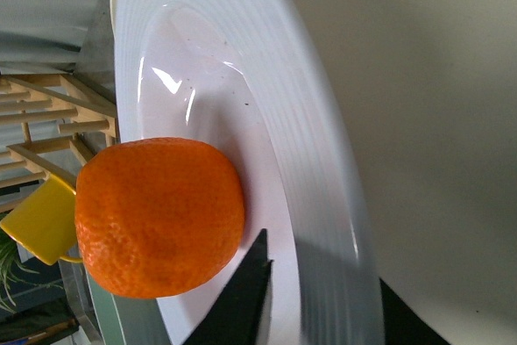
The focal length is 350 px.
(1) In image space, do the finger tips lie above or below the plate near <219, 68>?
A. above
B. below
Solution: B. below
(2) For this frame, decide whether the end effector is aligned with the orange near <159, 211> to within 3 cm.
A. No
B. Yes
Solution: A. No
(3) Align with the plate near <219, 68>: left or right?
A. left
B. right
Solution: A. left
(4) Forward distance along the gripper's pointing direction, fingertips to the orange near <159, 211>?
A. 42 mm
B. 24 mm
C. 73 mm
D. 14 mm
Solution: B. 24 mm
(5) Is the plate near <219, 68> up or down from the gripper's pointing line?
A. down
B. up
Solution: B. up
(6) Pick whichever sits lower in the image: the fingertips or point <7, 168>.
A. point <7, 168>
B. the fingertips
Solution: B. the fingertips
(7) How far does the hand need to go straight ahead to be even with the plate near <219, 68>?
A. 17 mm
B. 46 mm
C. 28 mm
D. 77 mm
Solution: D. 77 mm
